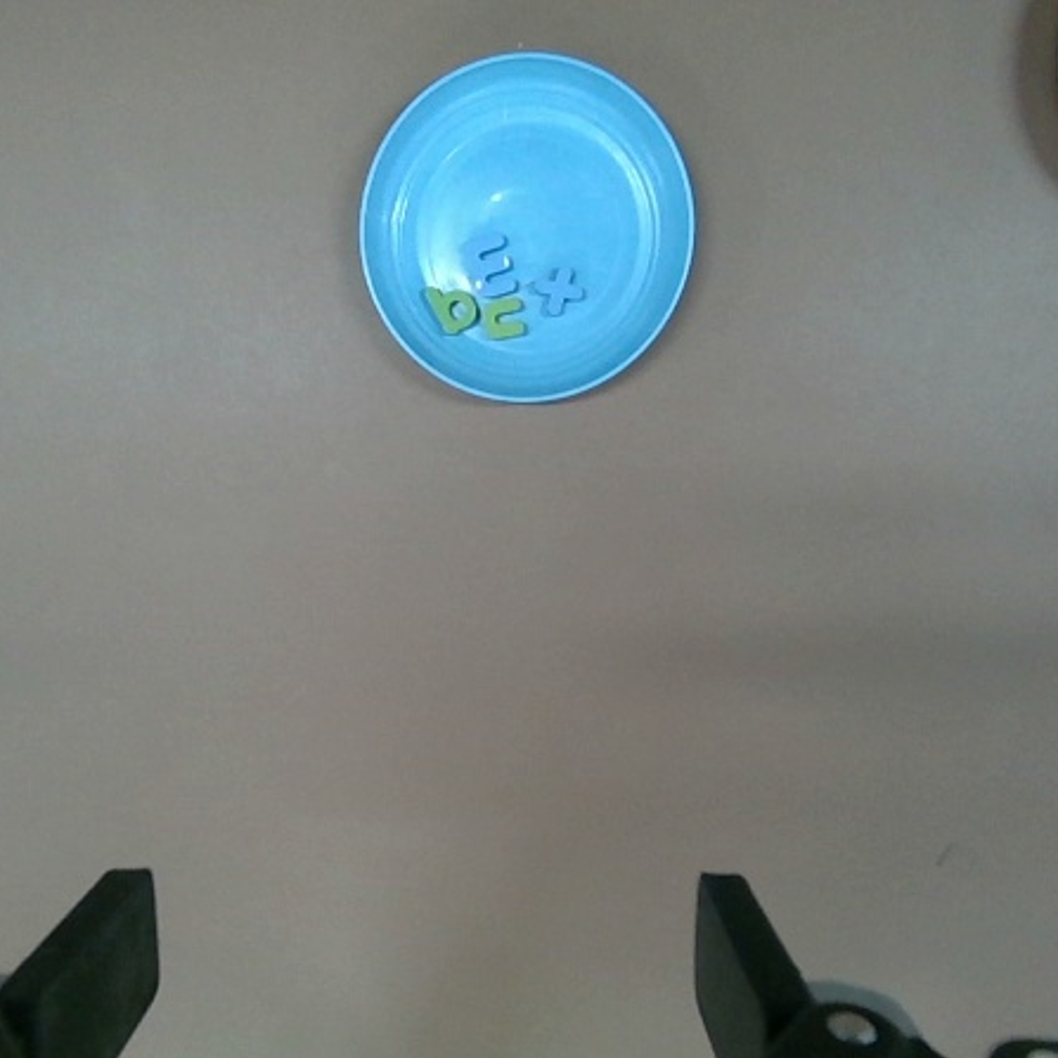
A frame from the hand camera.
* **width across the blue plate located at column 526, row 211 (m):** 0.20
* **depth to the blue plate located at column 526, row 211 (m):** 0.56
